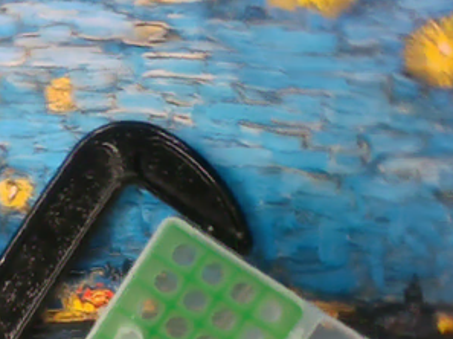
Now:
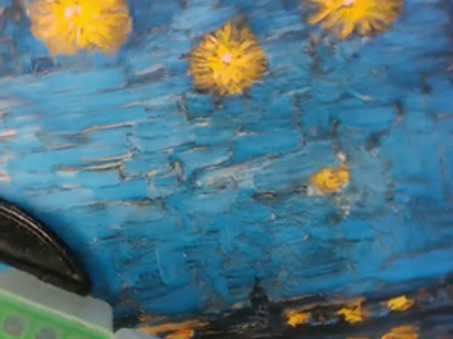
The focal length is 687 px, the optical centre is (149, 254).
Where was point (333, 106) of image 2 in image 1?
out of view
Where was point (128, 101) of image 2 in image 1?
[333, 70]
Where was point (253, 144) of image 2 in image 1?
[448, 141]
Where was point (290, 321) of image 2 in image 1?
[440, 325]
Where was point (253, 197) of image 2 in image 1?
[434, 195]
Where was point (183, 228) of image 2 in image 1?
[354, 210]
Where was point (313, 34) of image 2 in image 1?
out of view
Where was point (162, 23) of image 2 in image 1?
out of view
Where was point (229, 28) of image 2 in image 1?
out of view
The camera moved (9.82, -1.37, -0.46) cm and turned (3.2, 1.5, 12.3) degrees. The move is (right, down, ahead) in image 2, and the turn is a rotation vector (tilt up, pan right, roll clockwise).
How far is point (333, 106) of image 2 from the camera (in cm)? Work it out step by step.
In image 1: out of view, so can't triangulate
Depth by eye ≈ 48.2 cm
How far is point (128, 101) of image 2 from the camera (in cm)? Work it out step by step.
In image 1: (333, 70)
Lens distortion: small
Corrected for the turn = (333, 70) rotated by (-3.2, -1.5, -12.3) degrees = (273, 79)
Parallax in x = 273 - 128 = 145 px
Pixels from centre = 273 - 149 = 124 px
Depth = (focal length × move right - pixels from centre × move ahead) / parallax = (687 × 9.82 - 124 × (-0.46)) / 145 = (6746.34 - (-57.04)) / 145 = 6803.38 / 145 = 46.9 cm
